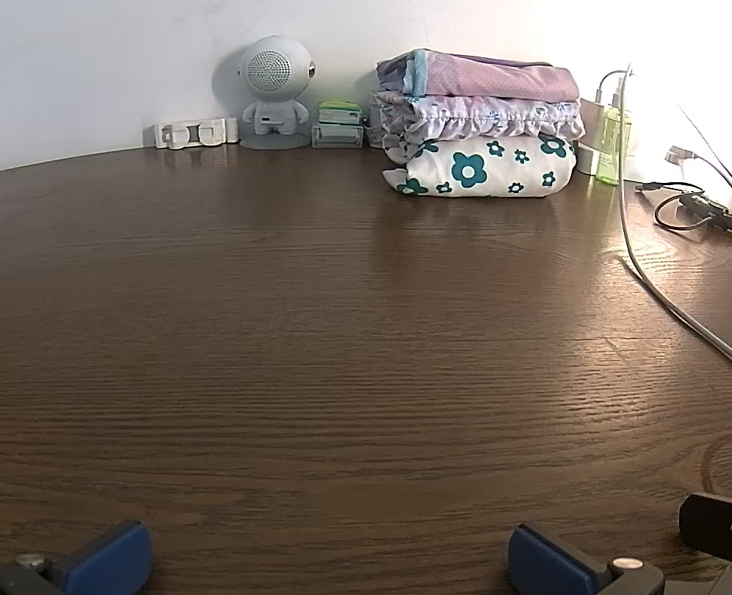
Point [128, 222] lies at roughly 15.5 inches from the camera.
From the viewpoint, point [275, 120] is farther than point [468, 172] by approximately 6.9 inches.
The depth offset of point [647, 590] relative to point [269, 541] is -3.1 inches.
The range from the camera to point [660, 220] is 19.0 inches.
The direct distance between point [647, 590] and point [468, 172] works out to 15.7 inches.
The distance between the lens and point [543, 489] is 6.9 inches.
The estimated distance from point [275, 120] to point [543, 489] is 21.5 inches.
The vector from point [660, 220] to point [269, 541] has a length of 19.1 inches.
